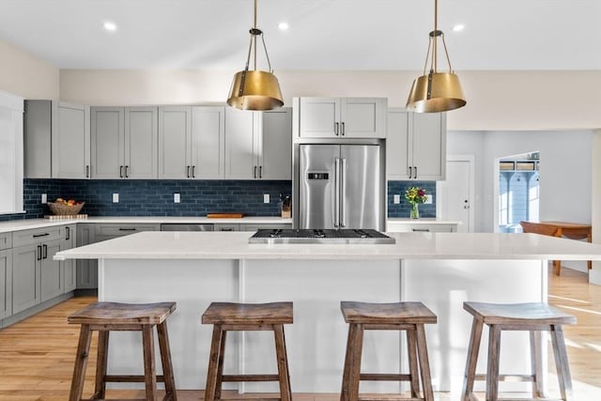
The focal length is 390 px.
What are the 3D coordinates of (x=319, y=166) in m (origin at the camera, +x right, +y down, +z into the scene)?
(0.21, -0.37, 4.20)

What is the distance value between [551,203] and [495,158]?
1535mm

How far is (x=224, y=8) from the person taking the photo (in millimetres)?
3297

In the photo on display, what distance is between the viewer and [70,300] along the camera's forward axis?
4.30m

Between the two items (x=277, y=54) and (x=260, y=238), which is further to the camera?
(x=277, y=54)

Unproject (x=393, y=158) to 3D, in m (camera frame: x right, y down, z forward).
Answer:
(1.12, -0.51, 4.62)

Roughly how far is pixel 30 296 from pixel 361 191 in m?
3.42

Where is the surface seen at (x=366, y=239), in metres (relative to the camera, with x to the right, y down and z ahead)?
(0.39, 0.23, 2.28)

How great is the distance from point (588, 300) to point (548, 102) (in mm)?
2393

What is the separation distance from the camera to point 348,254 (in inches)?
75.5

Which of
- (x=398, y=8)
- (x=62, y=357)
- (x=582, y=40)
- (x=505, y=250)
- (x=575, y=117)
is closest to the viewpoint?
(x=505, y=250)

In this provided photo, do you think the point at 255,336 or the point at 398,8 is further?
the point at 398,8

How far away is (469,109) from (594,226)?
2.31 meters

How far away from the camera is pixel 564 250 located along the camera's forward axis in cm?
208

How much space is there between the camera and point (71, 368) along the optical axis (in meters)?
2.63

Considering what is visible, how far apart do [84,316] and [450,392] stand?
2043mm

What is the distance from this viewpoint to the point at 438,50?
4180 millimetres

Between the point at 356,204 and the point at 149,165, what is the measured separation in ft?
8.14

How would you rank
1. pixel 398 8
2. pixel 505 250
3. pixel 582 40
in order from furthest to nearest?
pixel 582 40 → pixel 398 8 → pixel 505 250

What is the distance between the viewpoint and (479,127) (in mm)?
4922

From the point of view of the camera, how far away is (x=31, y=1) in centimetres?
321

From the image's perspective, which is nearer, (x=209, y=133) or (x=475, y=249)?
(x=475, y=249)

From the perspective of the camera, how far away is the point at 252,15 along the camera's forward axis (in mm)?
3410
